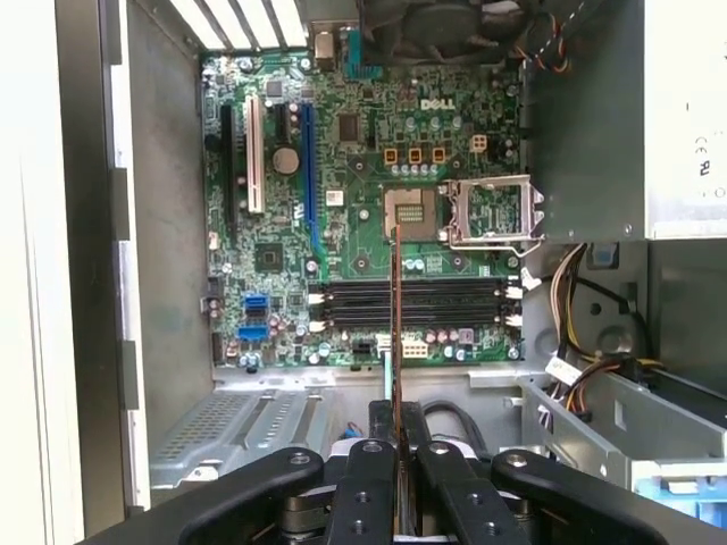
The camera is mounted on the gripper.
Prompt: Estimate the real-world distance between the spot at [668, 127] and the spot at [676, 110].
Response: 0.008 meters

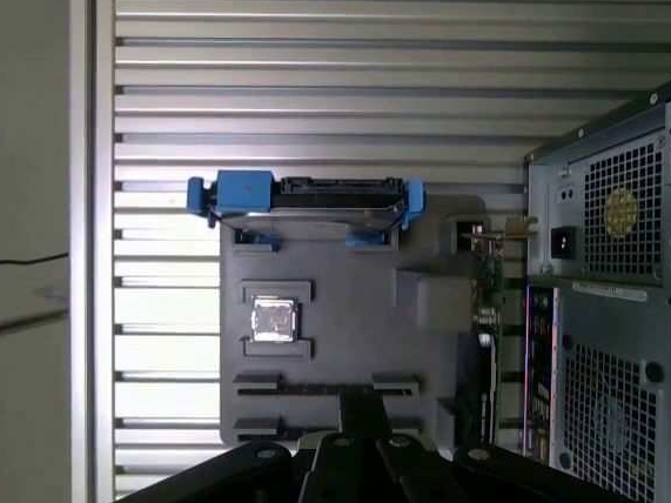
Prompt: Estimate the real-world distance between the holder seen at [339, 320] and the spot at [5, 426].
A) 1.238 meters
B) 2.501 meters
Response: A)

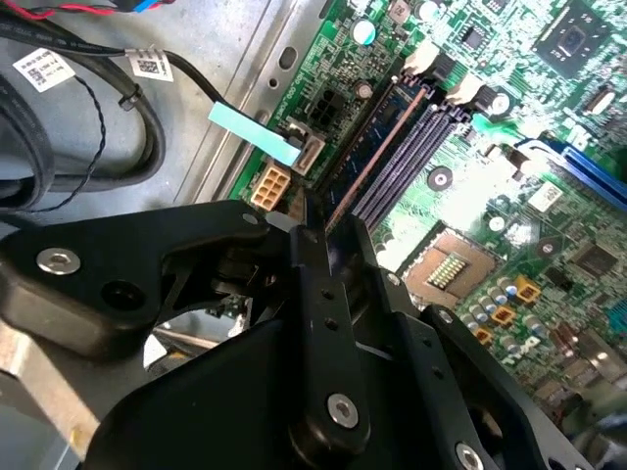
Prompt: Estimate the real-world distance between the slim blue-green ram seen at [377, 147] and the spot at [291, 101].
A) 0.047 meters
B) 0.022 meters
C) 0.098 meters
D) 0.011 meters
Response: A)

